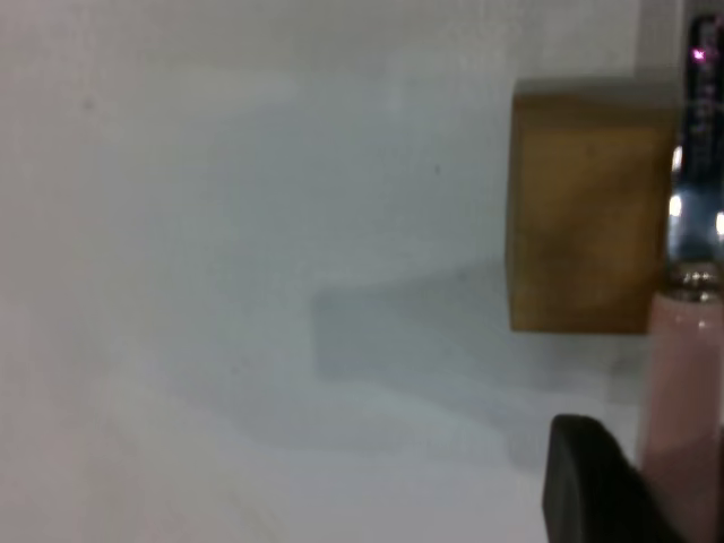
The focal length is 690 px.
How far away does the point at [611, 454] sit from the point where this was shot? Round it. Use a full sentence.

The distance between the lens and the point at [611, 454] is 4in.

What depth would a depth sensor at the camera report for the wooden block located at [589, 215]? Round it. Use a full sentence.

Along the camera's viewing axis, the wooden block located at [589, 215] is 5in out.

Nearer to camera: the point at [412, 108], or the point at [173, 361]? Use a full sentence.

In the depth comparison of the point at [412, 108] and the point at [173, 361], the closer one is the point at [412, 108].

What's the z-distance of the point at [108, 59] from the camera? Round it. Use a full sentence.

Measured from the camera, the point at [108, 59] is 6in away.

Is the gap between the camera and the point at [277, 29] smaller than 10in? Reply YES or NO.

YES

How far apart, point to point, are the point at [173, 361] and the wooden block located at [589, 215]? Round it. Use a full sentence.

The vector from the point at [173, 361] to the wooden block located at [589, 215] has a length of 5in.

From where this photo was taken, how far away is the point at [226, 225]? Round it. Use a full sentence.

The point at [226, 225] has a depth from the camera of 7in.

